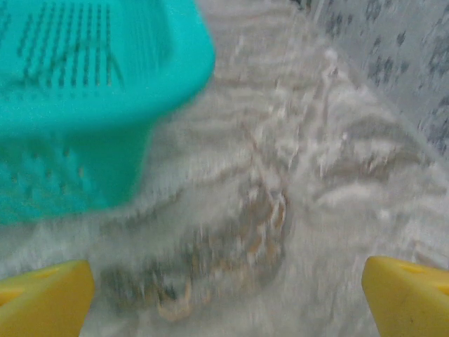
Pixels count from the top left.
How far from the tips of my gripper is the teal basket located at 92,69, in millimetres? 216 millimetres
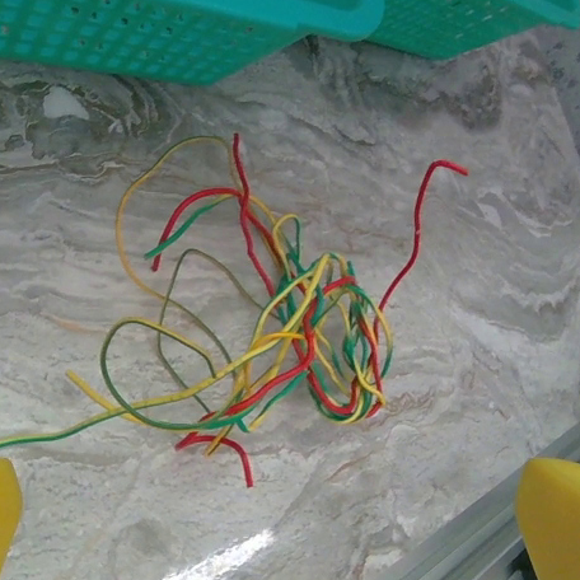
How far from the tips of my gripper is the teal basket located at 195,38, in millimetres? 206 millimetres
